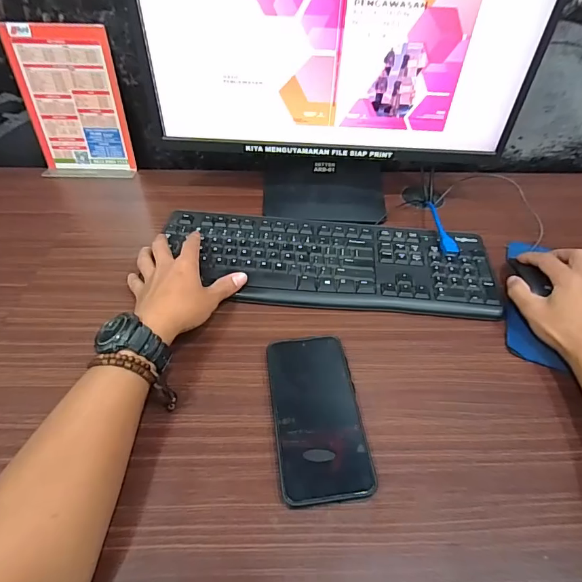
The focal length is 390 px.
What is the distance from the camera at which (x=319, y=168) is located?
2.117 feet

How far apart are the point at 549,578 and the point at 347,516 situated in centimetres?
15.3

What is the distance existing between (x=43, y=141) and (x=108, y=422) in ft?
1.868

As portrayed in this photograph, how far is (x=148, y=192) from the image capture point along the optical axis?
2.168ft

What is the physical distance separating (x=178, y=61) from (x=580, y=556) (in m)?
0.650

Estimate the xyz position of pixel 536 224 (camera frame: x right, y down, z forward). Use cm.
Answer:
(35.2, -9.5, 56.7)

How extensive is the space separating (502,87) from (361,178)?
0.221 m

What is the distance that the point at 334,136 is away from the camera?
0.561 metres

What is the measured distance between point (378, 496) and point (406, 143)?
1.499 ft

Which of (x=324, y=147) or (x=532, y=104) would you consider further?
(x=532, y=104)

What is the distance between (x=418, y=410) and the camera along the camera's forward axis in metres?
0.384

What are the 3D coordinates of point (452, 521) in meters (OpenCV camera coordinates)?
(0.131, 0.188, 0.322)

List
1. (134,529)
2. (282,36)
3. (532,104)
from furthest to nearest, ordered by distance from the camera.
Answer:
(532,104), (282,36), (134,529)

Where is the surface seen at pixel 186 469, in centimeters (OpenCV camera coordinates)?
(-9.1, 15.4, 34.1)

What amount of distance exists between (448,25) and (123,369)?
519 millimetres

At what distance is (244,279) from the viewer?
0.469 meters

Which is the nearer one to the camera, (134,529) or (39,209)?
(134,529)

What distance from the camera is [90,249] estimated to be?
1.867ft

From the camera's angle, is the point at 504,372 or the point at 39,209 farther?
the point at 39,209

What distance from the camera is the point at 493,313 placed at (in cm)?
46.1

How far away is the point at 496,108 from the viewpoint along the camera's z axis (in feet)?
1.732

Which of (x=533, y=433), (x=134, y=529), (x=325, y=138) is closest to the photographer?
(x=134, y=529)

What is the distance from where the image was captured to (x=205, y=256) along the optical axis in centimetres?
50.5
